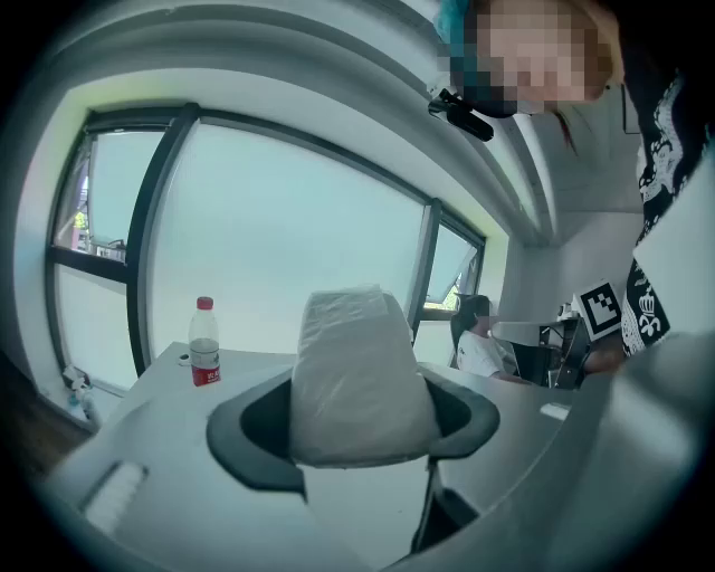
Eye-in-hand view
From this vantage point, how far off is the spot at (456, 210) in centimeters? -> 125.0
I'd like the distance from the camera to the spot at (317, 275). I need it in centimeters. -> 92.5
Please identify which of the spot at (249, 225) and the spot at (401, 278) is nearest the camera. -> spot at (249, 225)
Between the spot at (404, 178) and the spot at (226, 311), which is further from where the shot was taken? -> spot at (404, 178)
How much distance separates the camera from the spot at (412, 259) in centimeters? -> 125.0
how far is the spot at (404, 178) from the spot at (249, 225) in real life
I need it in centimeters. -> 98.6
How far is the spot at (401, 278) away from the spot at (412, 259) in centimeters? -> 18.0
